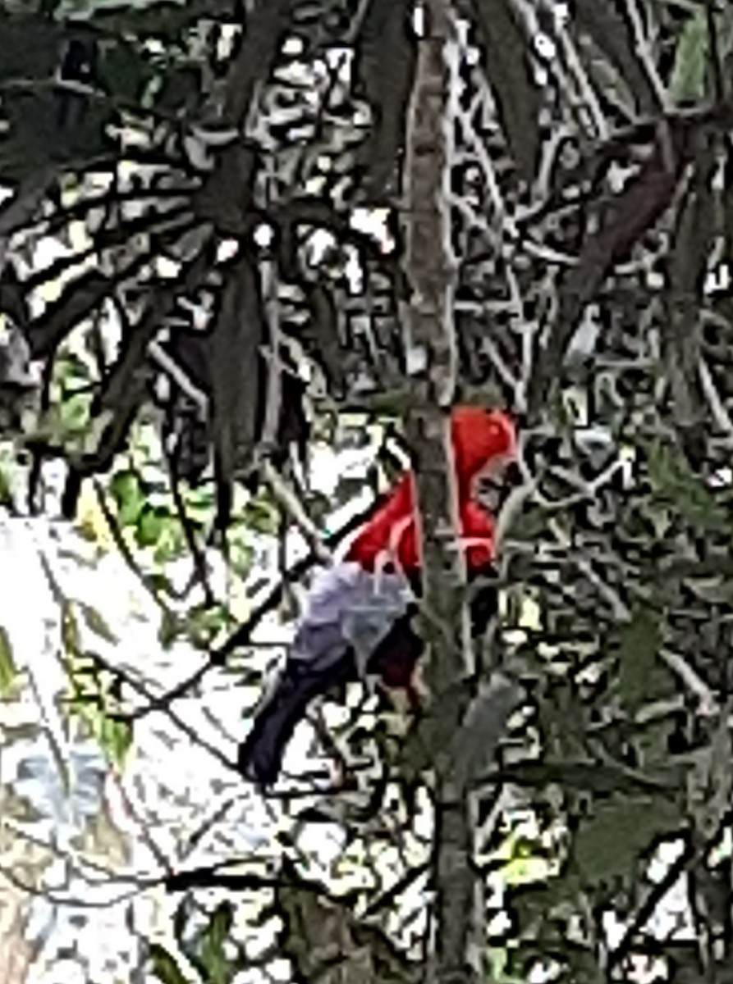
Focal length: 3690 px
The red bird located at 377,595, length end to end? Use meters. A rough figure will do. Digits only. 0.3
